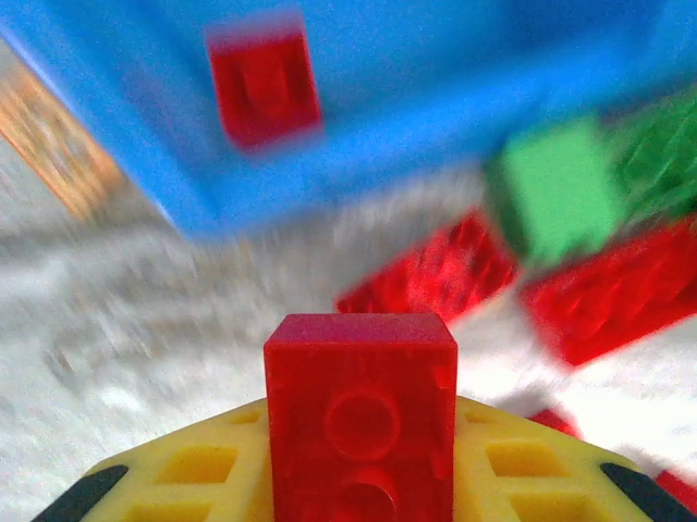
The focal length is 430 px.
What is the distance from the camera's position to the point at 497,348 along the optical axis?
174 mm

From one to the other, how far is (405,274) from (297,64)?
8.1 centimetres

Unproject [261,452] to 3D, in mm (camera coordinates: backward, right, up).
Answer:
(-67, -14, -30)

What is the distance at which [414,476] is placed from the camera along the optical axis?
0.064 meters

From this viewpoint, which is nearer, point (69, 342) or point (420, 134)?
point (420, 134)

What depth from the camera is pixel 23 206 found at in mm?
183

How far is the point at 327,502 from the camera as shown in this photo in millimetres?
64

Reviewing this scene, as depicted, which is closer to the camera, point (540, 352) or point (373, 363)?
point (373, 363)

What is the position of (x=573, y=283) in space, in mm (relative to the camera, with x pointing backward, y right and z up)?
(-154, 80, -8)

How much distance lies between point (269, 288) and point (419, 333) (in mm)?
121

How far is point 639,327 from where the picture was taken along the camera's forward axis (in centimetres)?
15.4

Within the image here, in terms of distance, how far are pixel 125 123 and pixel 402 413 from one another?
0.290ft

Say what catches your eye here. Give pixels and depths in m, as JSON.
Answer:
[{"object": "red lego", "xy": [359, 408], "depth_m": 0.063}]

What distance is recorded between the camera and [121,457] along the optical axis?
66 mm

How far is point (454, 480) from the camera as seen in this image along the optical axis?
6.1cm

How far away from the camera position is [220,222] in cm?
12.4

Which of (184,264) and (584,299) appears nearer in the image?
(584,299)
